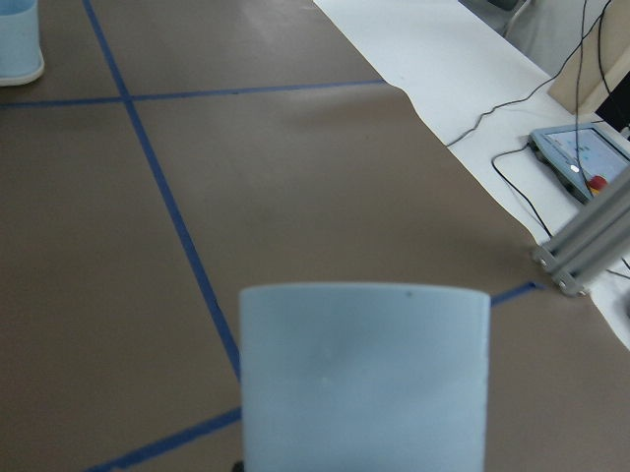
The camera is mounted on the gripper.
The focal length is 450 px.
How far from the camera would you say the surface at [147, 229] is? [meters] 0.430 m.
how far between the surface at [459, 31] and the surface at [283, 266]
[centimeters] 106.2 cm.
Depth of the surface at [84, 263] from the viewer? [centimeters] 39.1 cm.
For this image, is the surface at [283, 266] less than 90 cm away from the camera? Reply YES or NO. YES.
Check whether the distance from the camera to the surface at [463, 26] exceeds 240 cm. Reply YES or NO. NO.
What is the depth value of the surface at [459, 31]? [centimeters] 122.9 cm.
